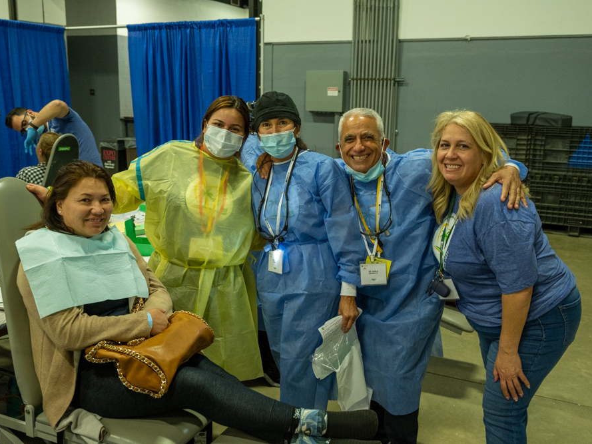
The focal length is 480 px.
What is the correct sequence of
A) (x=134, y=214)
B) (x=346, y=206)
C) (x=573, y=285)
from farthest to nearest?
(x=134, y=214) > (x=346, y=206) > (x=573, y=285)

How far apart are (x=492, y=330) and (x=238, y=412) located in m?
0.79

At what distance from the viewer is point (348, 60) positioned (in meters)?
5.74

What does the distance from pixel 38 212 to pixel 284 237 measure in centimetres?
84

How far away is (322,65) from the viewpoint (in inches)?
230

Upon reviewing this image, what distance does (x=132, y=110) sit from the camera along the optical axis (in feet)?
23.8

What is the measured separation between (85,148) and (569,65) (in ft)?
16.0

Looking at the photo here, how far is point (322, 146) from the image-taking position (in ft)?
19.9

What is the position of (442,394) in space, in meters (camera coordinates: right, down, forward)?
(0.74, 0.88, 2.48)

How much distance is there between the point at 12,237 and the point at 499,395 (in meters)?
1.51

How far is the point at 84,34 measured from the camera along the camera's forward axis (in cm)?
708

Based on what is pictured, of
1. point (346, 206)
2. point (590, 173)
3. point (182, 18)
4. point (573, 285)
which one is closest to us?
point (573, 285)

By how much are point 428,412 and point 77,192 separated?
184 centimetres

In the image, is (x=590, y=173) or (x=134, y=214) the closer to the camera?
(x=134, y=214)

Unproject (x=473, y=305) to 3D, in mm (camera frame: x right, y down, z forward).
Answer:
(538, 253, 1480)

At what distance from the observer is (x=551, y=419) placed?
2285 mm

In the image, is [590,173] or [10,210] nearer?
[10,210]

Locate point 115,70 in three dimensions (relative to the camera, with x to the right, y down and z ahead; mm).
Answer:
(-2635, -2216, 7022)

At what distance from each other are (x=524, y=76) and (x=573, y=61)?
0.48m

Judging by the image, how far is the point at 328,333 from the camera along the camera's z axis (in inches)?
68.8

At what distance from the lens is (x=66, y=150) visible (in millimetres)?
3146

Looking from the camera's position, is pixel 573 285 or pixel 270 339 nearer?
pixel 573 285

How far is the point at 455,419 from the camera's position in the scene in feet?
7.46
